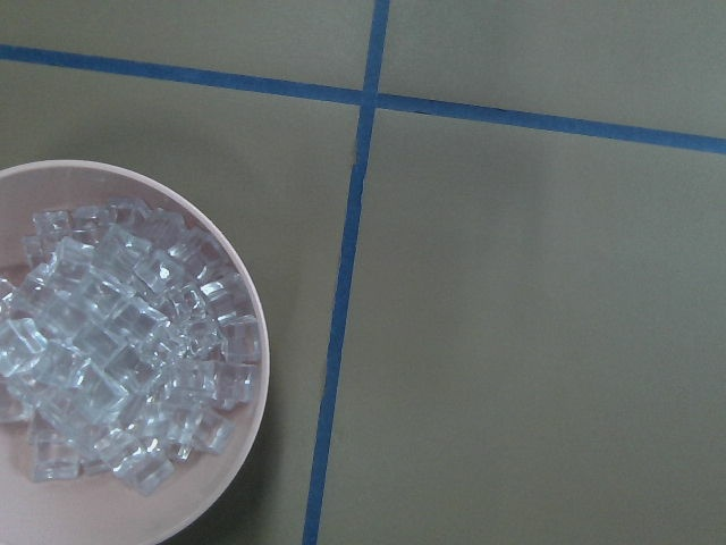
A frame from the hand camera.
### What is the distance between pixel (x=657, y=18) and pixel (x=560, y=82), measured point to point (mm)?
About 79 millimeters apart.

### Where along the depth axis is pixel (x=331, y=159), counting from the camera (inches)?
Maybe 14 inches.

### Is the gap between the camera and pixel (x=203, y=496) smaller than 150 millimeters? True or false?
False.

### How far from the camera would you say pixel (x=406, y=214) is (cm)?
Around 36 centimeters.

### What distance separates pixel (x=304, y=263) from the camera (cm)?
It's roughly 36 centimeters from the lens.

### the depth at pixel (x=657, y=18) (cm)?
About 36 centimeters from the camera.

